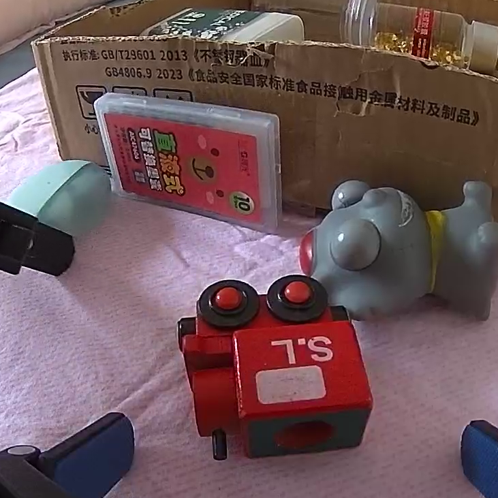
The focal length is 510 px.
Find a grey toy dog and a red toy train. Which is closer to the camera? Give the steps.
Grey toy dog: at (405, 254), depth ≈ 16.7 cm
Red toy train: at (283, 377), depth ≈ 13.7 cm
Depths: 13.7 < 16.7
Answer: red toy train
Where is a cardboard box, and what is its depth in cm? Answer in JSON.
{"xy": [385, 111], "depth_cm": 17.9}
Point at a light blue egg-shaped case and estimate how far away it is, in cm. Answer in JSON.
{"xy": [71, 196], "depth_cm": 21.0}
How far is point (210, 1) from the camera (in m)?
0.34
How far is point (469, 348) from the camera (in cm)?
17.9
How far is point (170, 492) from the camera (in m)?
0.14
